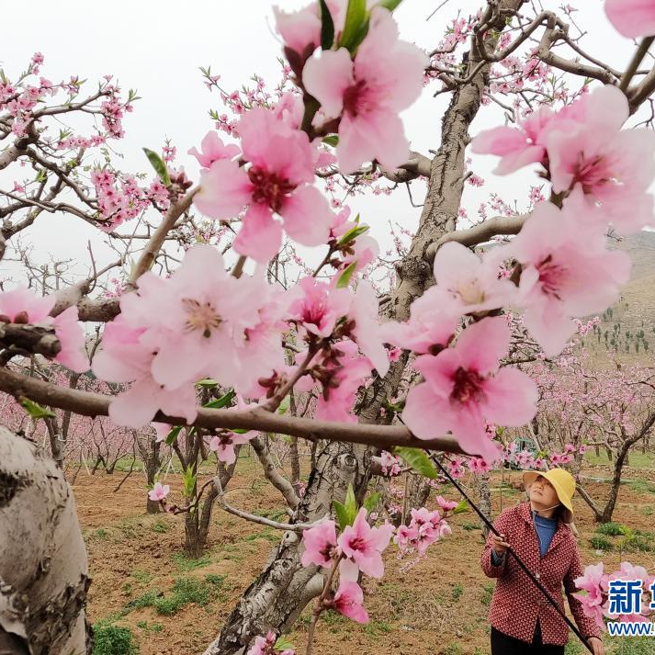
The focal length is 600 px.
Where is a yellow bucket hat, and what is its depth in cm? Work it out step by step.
Location: (558, 484)
Edge pixels: (525, 471), (572, 495)
Span in the image = sqrt((572 - 525)^2 + (495 - 471)^2) = 53 px
Actual span: about 24.0 cm
Depth = focal length * actual span / span in the image = 600 * 24.0 / 53 = 271.7 cm
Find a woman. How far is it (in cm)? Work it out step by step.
Location: (546, 565)
Edge pixels: (533, 651), (540, 473)
Span in the image = sqrt((540 - 533)^2 + (651 - 473)^2) = 178 px
Actual span: about 78.5 cm
Depth = focal length * actual span / span in the image = 600 * 78.5 / 178 = 264.6 cm
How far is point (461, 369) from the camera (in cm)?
59.9
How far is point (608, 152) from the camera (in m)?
0.54
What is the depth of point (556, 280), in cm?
56.2
